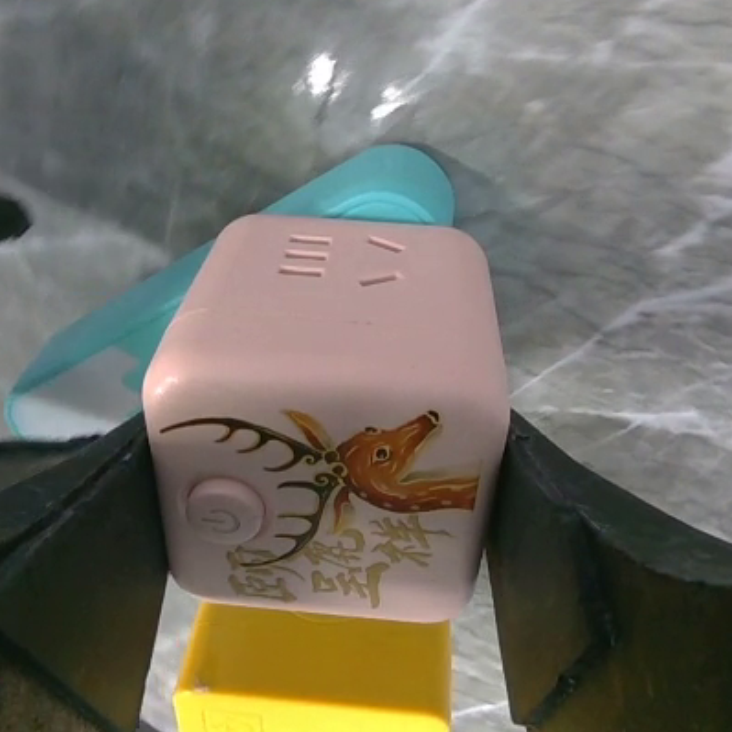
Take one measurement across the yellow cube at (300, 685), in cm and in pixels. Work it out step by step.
Real size ~ 5.6 cm
Opposite edges: (179, 683), (450, 689)
Size in the image = sqrt((450 - 179)**2 + (689 - 683)**2) = 271 px
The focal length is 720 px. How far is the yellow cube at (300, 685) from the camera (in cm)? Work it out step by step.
Depth = focal length * real size / size in the image = 720 * 5.6 / 271 = 14.9 cm
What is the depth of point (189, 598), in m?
0.325
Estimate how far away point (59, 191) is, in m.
0.233
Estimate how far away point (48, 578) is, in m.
0.079
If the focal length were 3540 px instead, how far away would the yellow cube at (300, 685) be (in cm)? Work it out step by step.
Depth = focal length * real size / size in the image = 3540 * 5.6 / 271 = 73.2 cm
